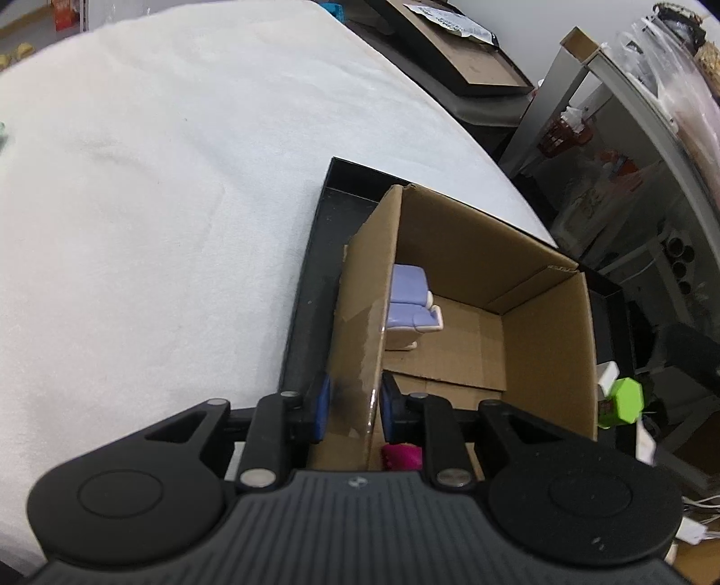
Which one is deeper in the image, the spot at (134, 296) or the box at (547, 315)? box at (547, 315)
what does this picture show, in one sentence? a black robot gripper is gripping the edge of an open cardboard box on a white-covered table.
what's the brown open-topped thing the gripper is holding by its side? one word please box
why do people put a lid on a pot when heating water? it keeps the heat in so the water boils faster.
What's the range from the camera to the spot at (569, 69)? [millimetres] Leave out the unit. 282
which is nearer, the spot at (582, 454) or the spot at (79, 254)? spot at (582, 454)
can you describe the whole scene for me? a black gripper has its fingers on either side of one wall of an open cardboard box, which sits in a black tray on a table with a white cover. inside the box there's a purple and white object and something bright pink. off to the right there's a bright green object and a metal frame with plastic bags and other clutter.
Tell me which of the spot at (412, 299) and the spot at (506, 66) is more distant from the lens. spot at (506, 66)
